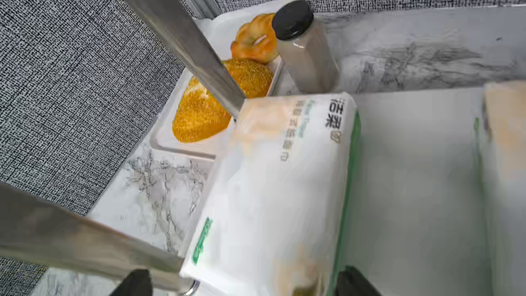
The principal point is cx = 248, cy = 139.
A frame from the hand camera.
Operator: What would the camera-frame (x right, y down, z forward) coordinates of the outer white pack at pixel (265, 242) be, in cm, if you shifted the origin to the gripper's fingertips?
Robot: (1.2, 0.8, 6.0)
